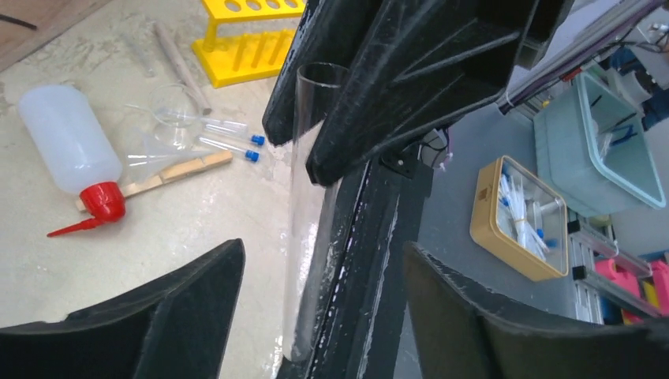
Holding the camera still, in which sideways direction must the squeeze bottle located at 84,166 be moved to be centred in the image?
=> right
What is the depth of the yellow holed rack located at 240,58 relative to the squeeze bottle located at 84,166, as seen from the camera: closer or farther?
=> farther
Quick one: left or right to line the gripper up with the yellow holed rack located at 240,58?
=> left
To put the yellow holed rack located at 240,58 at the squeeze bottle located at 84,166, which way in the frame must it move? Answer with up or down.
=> down
